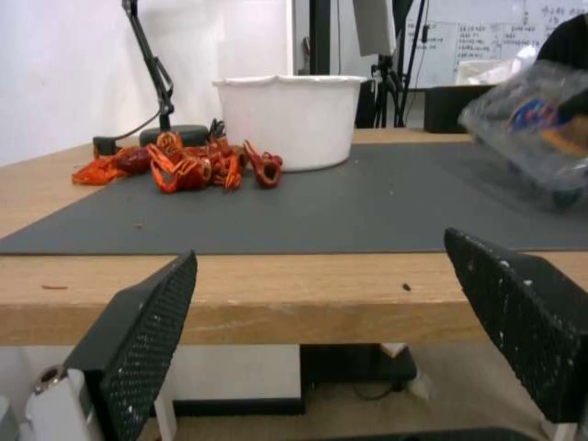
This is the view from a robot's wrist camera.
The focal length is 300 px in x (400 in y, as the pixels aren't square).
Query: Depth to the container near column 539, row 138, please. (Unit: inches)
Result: 11.3
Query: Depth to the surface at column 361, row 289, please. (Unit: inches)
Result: 6.9
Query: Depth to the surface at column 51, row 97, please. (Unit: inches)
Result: 30.8
